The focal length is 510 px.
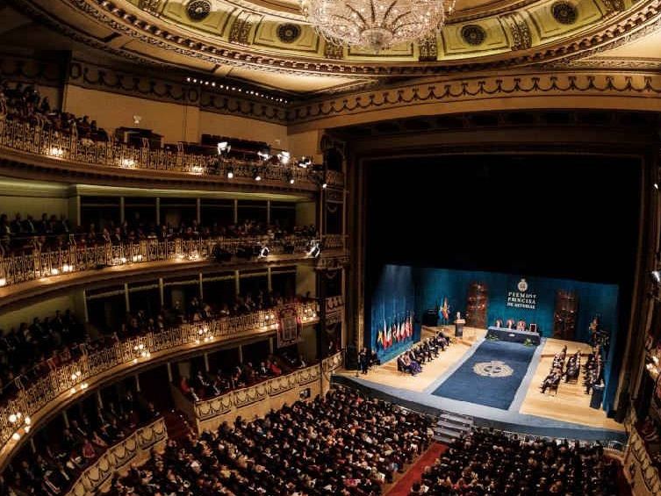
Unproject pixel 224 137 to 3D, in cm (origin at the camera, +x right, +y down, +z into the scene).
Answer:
(-385, -406, 1908)

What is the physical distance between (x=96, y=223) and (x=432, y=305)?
19.0 m

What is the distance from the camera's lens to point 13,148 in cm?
1081

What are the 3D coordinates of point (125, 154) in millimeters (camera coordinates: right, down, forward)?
(-5587, -2576, 14469)

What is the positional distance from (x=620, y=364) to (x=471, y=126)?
9.89 m

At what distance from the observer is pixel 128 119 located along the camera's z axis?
55.9ft

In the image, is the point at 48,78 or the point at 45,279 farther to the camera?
the point at 48,78

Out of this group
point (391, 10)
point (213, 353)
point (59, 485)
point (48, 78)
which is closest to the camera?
point (391, 10)

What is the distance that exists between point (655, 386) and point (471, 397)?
21.7 feet

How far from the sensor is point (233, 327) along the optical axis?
684 inches

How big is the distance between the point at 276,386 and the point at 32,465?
7878 millimetres

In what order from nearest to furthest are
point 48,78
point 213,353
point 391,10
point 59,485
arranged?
point 391,10 → point 59,485 → point 48,78 → point 213,353

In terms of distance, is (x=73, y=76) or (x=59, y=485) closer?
(x=59, y=485)

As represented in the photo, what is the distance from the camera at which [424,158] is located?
799 inches

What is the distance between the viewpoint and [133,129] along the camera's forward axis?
16.7m

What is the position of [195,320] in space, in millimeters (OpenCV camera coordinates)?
(-4223, 2304, 16480)

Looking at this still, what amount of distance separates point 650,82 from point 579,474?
36.0 ft

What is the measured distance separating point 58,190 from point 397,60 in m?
11.0

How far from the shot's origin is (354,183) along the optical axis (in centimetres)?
2153

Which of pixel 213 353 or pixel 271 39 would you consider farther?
pixel 213 353

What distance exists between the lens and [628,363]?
53.3 ft

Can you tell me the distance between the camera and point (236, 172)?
679 inches

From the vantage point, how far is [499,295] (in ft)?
93.3
